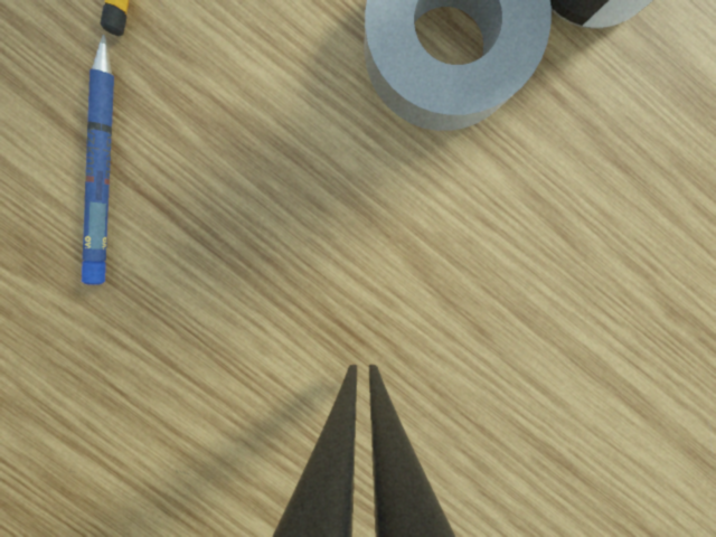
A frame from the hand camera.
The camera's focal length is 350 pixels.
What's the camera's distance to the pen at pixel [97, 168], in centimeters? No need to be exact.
The camera is 14 centimeters from the pen at pixel [97, 168].
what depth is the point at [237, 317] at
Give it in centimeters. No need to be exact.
15 centimeters, roughly.
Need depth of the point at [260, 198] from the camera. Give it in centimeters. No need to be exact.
Roughly 15 centimeters from the viewpoint.
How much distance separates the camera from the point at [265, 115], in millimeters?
Close to 148 millimeters.
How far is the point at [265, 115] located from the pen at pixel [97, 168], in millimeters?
71 millimeters or so.
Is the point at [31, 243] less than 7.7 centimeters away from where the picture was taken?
No.
